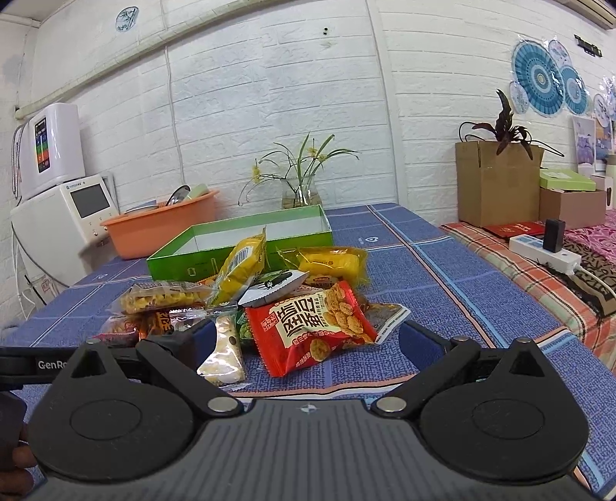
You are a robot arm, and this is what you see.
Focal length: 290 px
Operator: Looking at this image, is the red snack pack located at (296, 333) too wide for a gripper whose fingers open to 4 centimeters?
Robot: Yes
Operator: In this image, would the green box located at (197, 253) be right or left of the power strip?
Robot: left
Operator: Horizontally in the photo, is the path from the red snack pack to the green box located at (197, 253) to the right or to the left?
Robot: left
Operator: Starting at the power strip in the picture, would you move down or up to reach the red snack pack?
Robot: down
